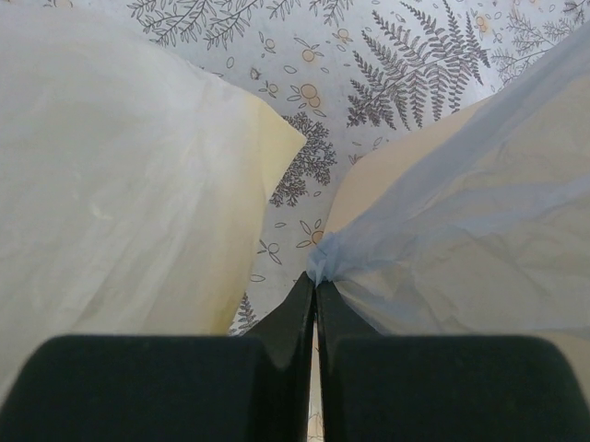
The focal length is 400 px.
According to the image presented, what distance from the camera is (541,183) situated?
0.173 m

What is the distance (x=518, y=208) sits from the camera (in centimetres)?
17.5

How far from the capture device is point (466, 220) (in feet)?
0.583

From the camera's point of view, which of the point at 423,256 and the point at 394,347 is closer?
the point at 394,347

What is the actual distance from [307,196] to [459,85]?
6.55 inches

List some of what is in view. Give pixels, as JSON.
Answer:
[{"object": "film", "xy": [519, 212]}]

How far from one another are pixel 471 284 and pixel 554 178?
0.061 meters

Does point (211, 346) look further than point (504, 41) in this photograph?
No

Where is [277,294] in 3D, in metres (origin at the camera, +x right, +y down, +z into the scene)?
(-0.010, 0.045, 0.246)

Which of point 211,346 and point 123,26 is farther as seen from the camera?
point 123,26

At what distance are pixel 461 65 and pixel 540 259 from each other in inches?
8.04

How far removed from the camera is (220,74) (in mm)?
239

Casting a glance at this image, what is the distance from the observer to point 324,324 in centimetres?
9.2

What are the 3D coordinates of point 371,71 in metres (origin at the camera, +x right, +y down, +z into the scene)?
(0.055, -0.107, 0.280)

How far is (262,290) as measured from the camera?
242mm

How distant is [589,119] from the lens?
0.167 meters

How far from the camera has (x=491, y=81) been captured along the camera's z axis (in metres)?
0.327

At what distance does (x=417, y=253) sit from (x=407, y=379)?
0.500 feet
